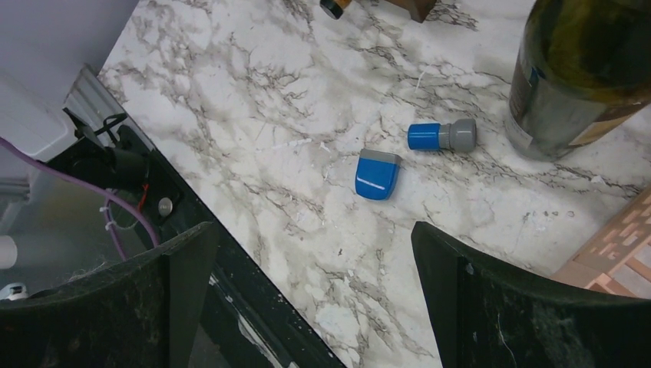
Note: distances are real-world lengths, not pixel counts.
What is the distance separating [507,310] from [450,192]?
11.34 inches

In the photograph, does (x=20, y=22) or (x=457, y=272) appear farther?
(x=20, y=22)

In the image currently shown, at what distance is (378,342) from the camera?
1.186 feet

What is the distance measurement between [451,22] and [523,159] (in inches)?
6.61

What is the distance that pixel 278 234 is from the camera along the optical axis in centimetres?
42.8

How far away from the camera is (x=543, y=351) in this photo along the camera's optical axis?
0.06 m

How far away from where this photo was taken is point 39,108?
370mm

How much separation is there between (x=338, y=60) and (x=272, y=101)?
10.3cm

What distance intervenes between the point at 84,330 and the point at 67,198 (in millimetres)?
717

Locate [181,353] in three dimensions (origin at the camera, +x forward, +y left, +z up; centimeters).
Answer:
(11.2, 4.9, -5.7)

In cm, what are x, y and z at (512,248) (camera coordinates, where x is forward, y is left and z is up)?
(31.7, -17.7, -6.0)

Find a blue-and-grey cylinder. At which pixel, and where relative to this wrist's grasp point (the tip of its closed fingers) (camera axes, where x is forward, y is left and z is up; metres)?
(441, 136), offset (0.179, -0.117, 0.068)

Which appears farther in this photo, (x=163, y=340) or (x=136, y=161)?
(x=136, y=161)

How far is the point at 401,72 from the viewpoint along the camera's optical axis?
0.38 m

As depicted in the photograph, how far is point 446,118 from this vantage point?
1.164 ft

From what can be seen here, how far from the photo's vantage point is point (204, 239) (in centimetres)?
13.4

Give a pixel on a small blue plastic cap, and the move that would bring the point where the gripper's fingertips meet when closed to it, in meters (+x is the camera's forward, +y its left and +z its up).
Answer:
(378, 173), offset (0.207, -0.059, 0.032)

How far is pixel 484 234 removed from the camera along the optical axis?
12.93 inches
